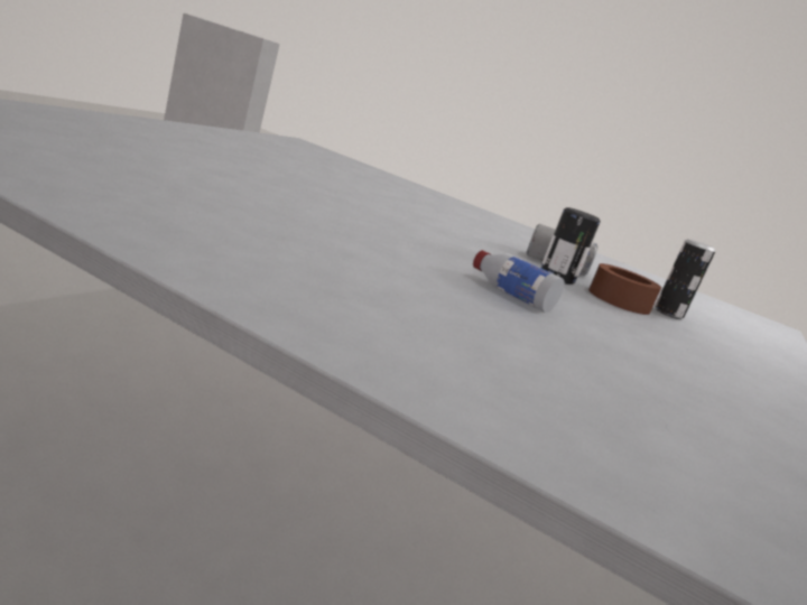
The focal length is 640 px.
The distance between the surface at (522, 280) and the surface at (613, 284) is 25.2 centimetres.
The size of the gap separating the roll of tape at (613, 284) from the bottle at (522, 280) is 19.8 centimetres.
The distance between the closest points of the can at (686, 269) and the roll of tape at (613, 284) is 2.0 centimetres.
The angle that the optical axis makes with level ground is 18 deg.
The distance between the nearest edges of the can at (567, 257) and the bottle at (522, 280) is 17.6 centimetres.
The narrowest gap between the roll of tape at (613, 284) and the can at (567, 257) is 2.5 centimetres.
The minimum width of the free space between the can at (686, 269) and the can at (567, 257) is 14.9 centimetres.
